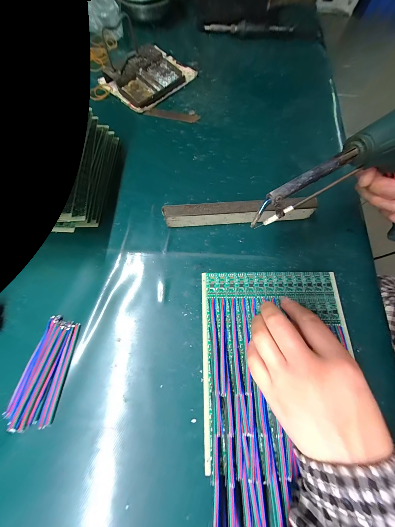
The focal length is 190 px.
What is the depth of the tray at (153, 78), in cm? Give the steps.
Endpoints: (98, 81), (197, 71)
Real size ≈ 18.3 cm
Size in pixels = √((197 − 98)² + (81 − 71)²) = 100 px
Distance = focal length × real size ÷ size in pixels = 190 × 18.3 ÷ 100 = 34.8 cm
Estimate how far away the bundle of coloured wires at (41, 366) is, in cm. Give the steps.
Endpoints: (72, 322), (20, 432)
Real size ≈ 13.1 cm
Size in pixels = √((72 − 20)² + (432 − 322)²) = 122 px
Distance = focal length × real size ÷ size in pixels = 190 × 13.1 ÷ 122 = 20.4 cm
